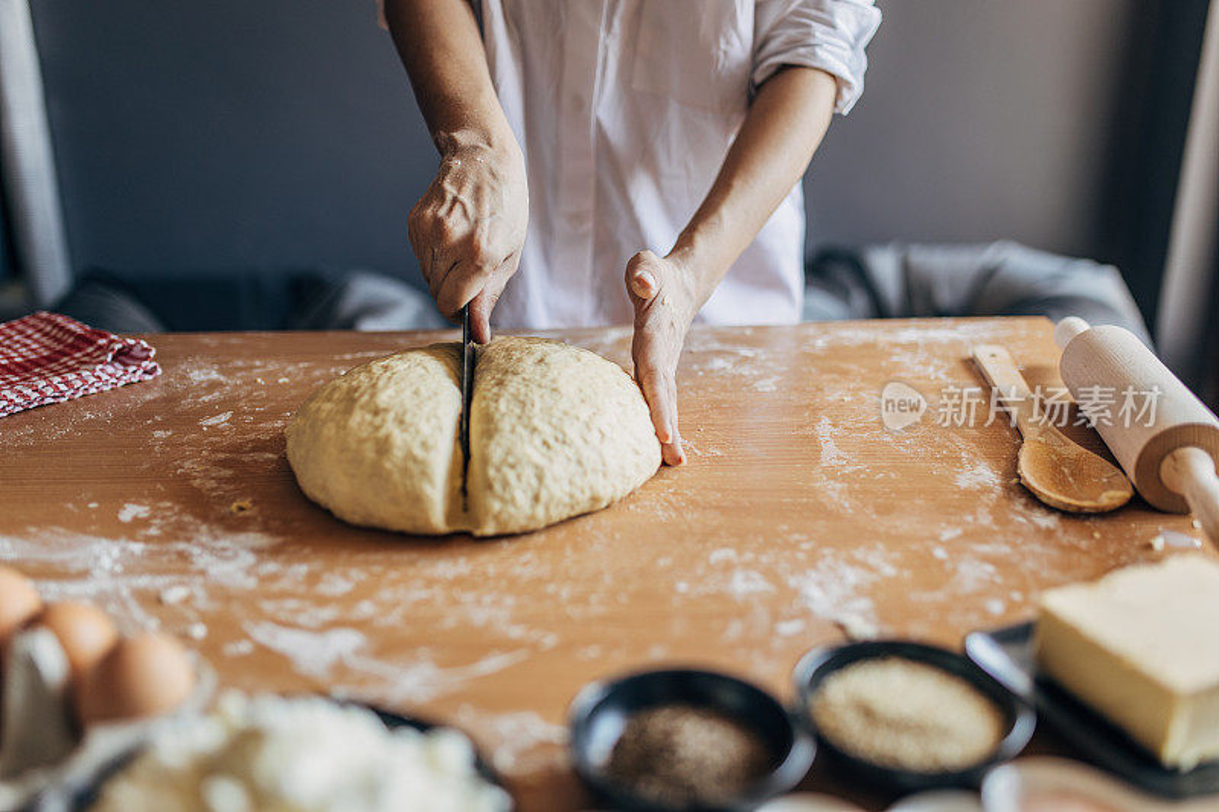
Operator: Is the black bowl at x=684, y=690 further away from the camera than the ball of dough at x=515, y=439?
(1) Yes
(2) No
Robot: 2
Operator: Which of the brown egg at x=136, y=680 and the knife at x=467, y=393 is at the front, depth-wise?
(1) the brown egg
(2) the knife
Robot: 1
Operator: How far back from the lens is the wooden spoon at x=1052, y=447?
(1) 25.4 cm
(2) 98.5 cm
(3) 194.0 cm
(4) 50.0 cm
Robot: 2
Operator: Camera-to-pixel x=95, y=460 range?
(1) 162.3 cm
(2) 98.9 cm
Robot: 2
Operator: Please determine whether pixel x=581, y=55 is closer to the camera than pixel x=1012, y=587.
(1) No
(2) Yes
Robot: 1
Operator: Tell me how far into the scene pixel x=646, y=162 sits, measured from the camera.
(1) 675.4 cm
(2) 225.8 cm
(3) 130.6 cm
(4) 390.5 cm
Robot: 3
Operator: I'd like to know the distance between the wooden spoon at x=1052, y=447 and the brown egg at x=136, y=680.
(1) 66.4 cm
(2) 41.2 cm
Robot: 1
